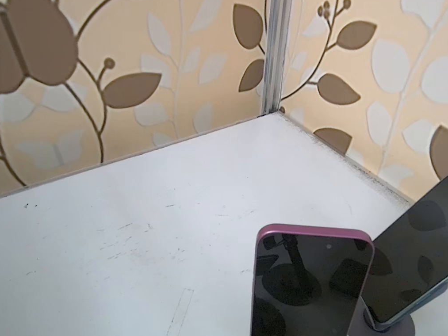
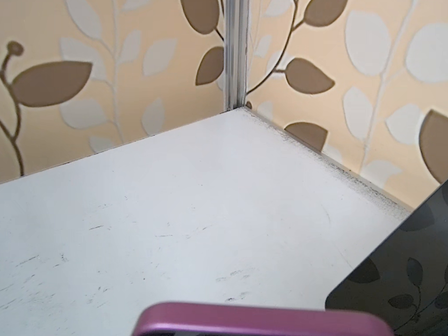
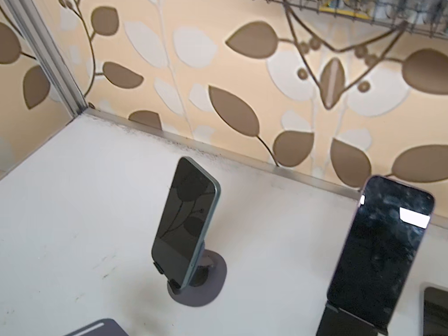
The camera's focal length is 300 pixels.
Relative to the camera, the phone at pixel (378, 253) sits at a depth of 0.295 metres.
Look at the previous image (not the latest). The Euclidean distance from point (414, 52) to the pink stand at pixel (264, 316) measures 0.407 metres.
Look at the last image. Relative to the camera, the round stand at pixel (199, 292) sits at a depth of 0.419 metres.
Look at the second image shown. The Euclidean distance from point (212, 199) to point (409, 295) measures 0.270 metres.
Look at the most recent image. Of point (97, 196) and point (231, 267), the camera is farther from point (97, 196).
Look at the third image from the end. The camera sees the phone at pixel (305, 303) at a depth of 0.193 metres.
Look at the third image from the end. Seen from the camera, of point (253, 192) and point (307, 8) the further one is point (307, 8).
